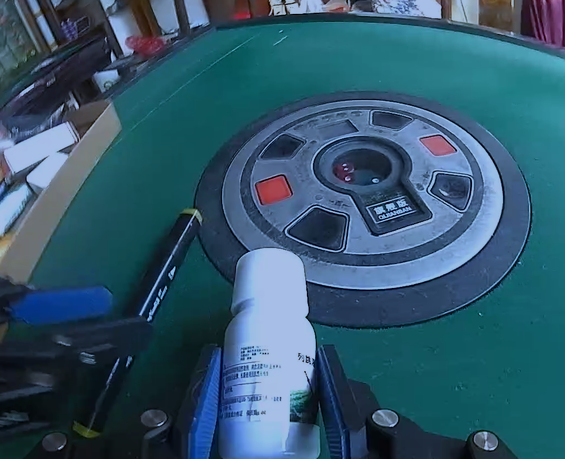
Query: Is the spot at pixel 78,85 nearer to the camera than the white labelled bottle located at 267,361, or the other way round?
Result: The white labelled bottle located at 267,361.
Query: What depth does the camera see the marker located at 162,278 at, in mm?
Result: 181 millimetres.
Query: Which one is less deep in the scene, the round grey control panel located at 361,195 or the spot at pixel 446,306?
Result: The spot at pixel 446,306.
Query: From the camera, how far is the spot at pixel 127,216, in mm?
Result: 241 millimetres.
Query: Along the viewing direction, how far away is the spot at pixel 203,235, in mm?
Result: 209 millimetres.
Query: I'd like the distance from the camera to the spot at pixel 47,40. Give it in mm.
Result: 2347 millimetres.
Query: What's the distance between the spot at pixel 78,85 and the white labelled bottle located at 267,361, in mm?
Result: 1927 millimetres.
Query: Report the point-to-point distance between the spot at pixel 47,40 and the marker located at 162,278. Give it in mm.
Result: 3610 millimetres.
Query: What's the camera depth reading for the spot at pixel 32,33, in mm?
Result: 2172 millimetres.
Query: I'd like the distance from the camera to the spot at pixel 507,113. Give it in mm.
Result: 247 millimetres.
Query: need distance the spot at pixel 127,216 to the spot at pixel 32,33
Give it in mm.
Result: 3487 millimetres.
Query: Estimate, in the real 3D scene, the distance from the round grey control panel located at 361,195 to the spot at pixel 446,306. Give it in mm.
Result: 87 millimetres.
